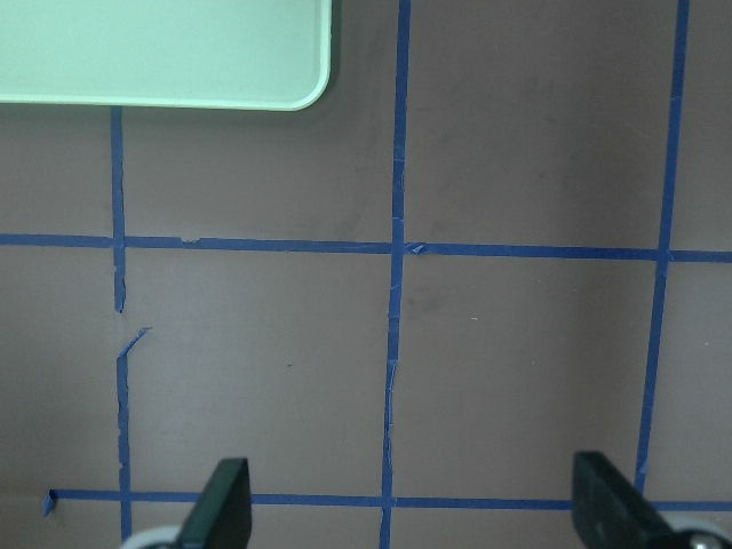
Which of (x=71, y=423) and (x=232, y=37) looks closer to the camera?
(x=232, y=37)

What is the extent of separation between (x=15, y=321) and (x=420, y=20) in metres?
0.439

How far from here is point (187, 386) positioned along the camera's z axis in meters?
0.480

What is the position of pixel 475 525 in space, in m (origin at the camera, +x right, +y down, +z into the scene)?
(0.102, 0.236, 0.502)

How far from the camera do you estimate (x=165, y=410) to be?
19.01 inches

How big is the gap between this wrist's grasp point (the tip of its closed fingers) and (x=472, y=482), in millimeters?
372

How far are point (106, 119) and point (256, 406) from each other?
28.1 cm

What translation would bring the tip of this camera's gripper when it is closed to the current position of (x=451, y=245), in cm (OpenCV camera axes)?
(6.1, -8.5, 30.7)

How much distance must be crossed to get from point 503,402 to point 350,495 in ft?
0.549

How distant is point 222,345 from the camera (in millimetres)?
476

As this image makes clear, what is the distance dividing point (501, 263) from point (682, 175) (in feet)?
0.570

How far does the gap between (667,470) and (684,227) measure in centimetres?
22.8

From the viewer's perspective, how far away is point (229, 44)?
44.0 cm

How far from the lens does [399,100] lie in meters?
0.451

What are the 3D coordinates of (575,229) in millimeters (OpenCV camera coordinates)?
(183, -41, 467)

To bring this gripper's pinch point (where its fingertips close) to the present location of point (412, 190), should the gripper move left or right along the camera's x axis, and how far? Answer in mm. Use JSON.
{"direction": "right", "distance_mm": 27}

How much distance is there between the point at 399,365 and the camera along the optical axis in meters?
0.481

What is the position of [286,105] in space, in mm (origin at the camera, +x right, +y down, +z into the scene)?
(-67, -141, 438)

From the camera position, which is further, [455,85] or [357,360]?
[357,360]

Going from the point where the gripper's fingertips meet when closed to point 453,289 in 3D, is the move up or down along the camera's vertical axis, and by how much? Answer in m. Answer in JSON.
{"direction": "up", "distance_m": 0.046}

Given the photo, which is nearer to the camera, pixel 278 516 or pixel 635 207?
pixel 635 207

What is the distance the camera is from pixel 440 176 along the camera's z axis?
0.459 meters

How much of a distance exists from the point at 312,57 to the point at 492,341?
0.291 meters

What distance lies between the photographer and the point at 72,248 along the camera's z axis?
46.3 cm

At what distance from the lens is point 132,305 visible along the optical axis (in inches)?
18.51
